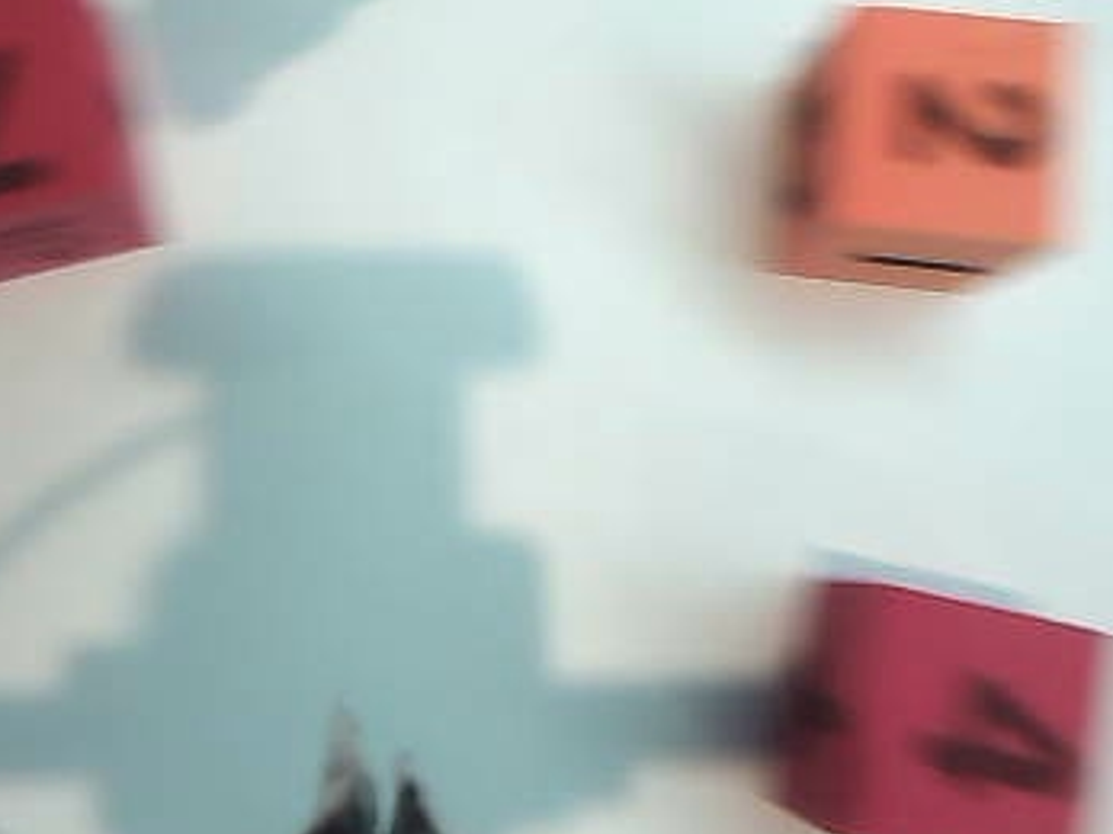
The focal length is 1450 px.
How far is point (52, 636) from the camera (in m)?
0.32
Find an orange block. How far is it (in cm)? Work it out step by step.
Position in the image: (928, 117)
Endpoints: (914, 287), (939, 15)
Apparent span = sqrt((939 - 914)^2 + (287 - 15)^2) = 273 px
True span: about 6.4 cm
Distance from the camera = focal length * true span / apparent span = 1450 * 6.4 / 273 = 34.0 cm
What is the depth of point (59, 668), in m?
0.32
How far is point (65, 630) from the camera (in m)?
0.32
